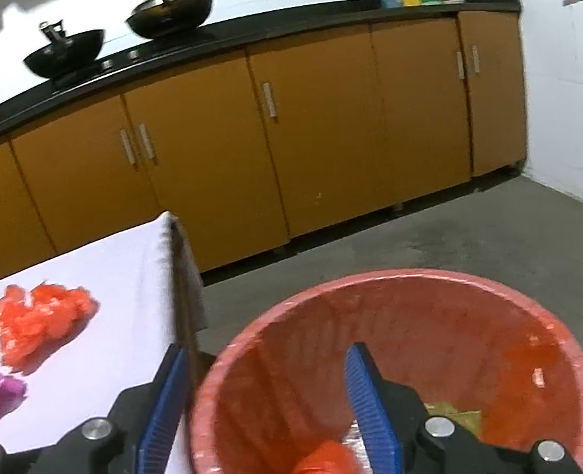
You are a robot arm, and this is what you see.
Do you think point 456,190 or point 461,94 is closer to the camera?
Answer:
point 461,94
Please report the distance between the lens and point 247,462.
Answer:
0.26 metres
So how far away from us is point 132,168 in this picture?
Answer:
1.09 metres
